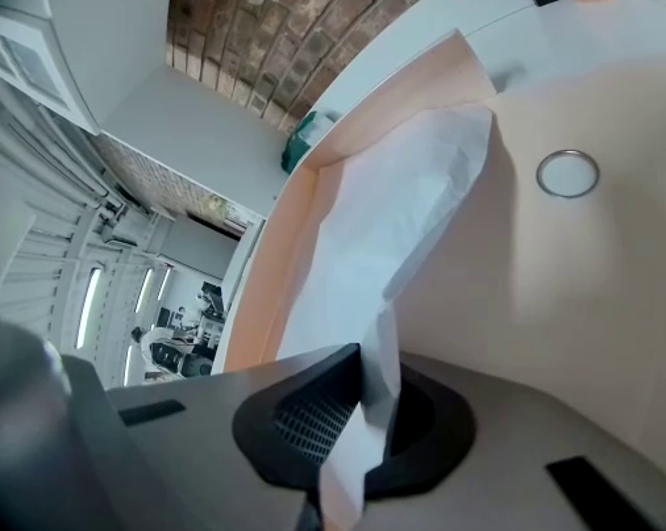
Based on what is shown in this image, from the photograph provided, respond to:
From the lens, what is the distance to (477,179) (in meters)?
0.096

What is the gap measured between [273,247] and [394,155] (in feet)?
0.453

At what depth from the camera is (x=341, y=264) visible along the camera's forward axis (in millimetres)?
151

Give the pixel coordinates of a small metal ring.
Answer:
(569, 174)

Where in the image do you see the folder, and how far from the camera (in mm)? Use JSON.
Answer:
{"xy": [404, 92], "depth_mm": 101}

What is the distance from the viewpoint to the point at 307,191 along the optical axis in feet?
0.677

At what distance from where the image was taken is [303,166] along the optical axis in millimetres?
197

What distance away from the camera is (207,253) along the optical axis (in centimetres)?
213.4

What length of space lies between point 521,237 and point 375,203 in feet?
0.332

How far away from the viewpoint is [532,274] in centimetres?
5.3

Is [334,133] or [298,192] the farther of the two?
[298,192]

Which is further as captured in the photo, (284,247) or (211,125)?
(211,125)

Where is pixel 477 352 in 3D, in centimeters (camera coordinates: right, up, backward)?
(5.4, -3.5, -6.2)

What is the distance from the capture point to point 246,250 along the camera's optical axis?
1.035 metres

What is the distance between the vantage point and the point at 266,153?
460 mm

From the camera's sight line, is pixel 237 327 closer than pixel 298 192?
Yes

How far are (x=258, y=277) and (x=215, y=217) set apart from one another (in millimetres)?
2083

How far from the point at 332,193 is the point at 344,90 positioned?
287 mm

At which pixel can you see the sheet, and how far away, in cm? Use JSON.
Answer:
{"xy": [395, 216], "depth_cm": 12.7}

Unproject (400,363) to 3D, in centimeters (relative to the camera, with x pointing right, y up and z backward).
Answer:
(3.0, -4.6, -8.4)
